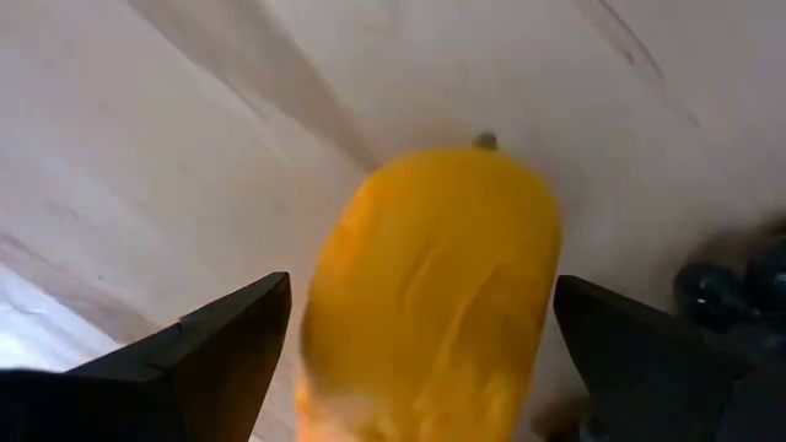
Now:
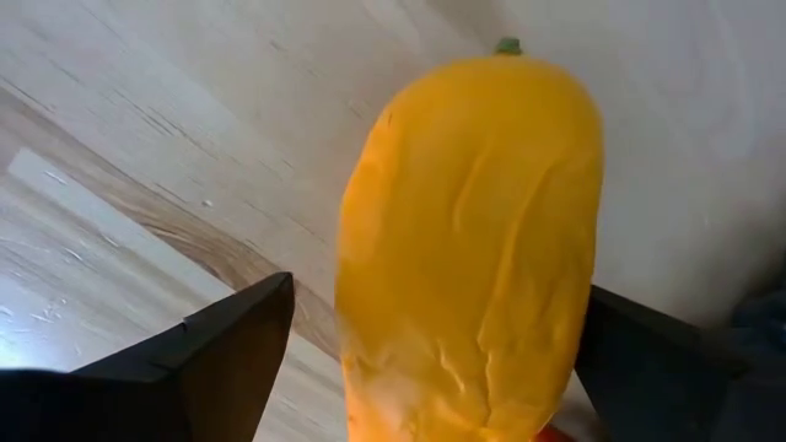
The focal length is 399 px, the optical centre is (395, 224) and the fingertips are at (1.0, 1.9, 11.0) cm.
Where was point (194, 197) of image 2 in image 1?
[93, 271]
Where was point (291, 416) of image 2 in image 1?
out of view
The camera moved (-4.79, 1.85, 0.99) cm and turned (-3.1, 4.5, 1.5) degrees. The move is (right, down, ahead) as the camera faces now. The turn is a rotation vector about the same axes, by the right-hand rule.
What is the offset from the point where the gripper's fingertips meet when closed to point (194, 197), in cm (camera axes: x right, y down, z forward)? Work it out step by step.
In image 1: (93, 271)
Lens distortion: small
Corrected for the turn = (93, 271) rotated by (3.1, -4.5, -1.5) degrees = (44, 260)
Shift in x = 44 - 194 = -150 px
Pixels from centre = 44 - 395 = -351 px
Depth = (focal length * move right - pixels from centre * move ahead) / shift = (399 * (-4.79) - (-351) * 0.99) / (-150) = (-1911.21 - (-347.49)) / (-150) = -1563.72 / (-150) = 10.4 cm
Right of the camera = (x - centre x) * depth / focal length = (194 - 395) * 10.4 / 399 = -5.2 cm
Down from the camera = (y - centre y) * depth / focal length = (197 - 224) * 10.4 / 399 = -0.7 cm
From the fingertips = (right, down, depth) - fingertips = (-5.2, -0.7, 10.4) - (1.0, 1.9, 11.0) = (-6.2, -2.6, -0.6) cm
Is that point where the fingertips would close? no
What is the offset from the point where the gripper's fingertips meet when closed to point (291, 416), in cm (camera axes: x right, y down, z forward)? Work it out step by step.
In image 1: out of view, so can't triangulate
Depth by eye ~ 14.0 cm
Right of the camera = (x - centre x) * depth / focal length = (291 - 395) * 14.0 / 399 = -3.6 cm
Down from the camera = (y - centre y) * depth / focal length = (416 - 224) * 14.0 / 399 = 6.7 cm
From the fingertips = (right, down, depth) - fingertips = (-3.6, 6.7, 14.0) - (1.0, 1.9, 11.0) = (-4.6, 4.8, 3.0) cm
Is that point where the fingertips would close? no
